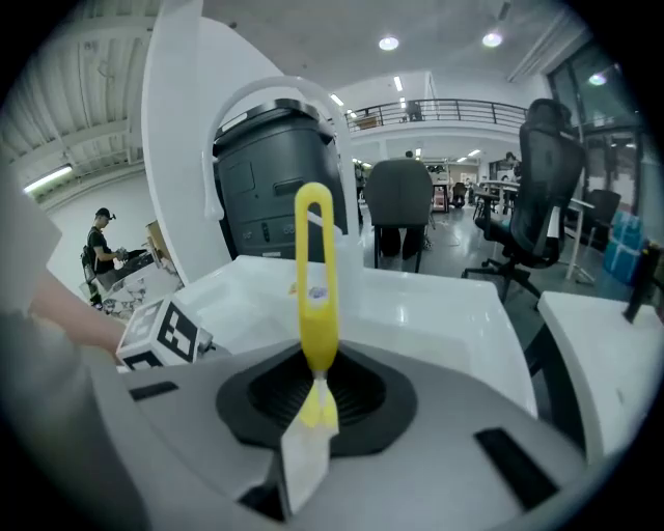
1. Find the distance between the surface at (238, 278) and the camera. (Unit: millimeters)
The camera is 428 mm from the surface at (238, 278).
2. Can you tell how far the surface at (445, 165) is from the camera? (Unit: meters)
It's roughly 3.685 m from the lens.
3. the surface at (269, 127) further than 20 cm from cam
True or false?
true
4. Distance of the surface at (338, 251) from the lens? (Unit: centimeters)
About 22.3 cm from the camera.
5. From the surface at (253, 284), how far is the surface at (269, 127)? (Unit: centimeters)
It's about 57.4 cm.
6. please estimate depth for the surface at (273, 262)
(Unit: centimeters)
The depth is 43.0 cm.
